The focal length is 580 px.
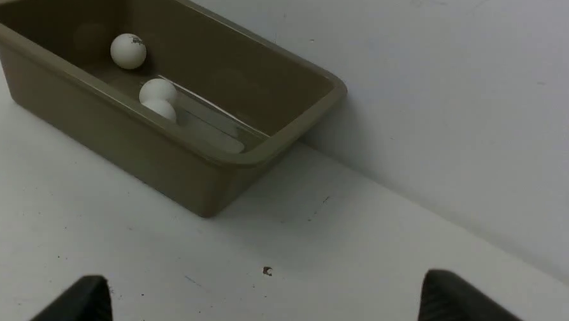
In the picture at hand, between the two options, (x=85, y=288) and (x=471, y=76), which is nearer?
(x=85, y=288)

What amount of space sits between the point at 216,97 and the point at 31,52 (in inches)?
8.99

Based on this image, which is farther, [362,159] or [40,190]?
[362,159]

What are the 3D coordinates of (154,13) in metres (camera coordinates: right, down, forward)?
(-0.146, -0.165, 0.646)

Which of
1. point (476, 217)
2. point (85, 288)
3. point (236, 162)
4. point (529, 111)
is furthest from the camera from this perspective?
point (476, 217)

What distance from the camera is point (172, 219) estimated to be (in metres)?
0.488

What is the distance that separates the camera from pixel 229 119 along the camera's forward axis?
64.1 cm

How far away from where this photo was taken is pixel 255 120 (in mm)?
640

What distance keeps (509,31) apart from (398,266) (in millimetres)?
226

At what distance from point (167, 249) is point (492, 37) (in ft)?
1.100

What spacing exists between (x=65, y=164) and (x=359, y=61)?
30.0cm

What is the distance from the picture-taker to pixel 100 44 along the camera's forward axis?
64.7 centimetres

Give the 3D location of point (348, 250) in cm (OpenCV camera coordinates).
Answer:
(5.7, 8.1, 52.7)

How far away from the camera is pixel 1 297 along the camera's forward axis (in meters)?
0.379

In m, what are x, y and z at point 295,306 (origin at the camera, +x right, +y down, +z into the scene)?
(0.008, 0.114, 0.454)

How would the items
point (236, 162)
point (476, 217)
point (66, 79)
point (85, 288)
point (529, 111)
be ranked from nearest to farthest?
1. point (85, 288)
2. point (236, 162)
3. point (66, 79)
4. point (529, 111)
5. point (476, 217)

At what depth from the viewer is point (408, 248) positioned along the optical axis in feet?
1.825

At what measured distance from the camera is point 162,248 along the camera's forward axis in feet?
1.504

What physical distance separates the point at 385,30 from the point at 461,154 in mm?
144

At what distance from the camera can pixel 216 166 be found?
43.9cm

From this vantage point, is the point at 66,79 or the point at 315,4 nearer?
the point at 66,79

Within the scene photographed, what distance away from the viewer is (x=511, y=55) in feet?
1.717

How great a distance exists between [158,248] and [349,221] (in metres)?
0.195
